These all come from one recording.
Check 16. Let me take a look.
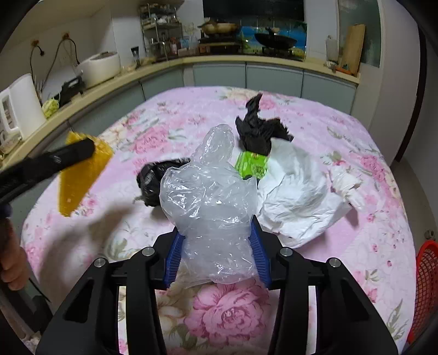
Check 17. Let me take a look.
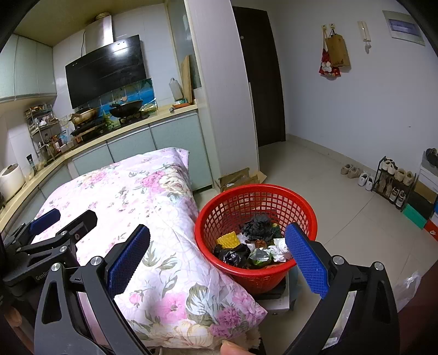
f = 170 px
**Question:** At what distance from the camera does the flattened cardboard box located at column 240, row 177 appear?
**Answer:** 123.9 cm.

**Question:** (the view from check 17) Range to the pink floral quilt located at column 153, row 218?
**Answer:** 28.2 cm.

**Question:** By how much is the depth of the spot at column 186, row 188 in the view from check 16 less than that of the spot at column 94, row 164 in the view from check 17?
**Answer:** 95.7 cm.

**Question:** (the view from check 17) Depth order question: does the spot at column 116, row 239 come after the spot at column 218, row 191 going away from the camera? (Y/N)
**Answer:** N.

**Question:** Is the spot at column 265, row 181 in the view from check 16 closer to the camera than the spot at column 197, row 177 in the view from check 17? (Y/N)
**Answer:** Y.

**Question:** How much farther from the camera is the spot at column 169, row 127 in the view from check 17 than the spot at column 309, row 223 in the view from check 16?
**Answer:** 106.2 cm.

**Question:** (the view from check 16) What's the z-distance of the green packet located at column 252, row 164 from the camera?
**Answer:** 18.7 cm.

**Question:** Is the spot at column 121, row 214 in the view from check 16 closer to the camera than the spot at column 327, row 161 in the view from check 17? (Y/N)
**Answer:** Y.

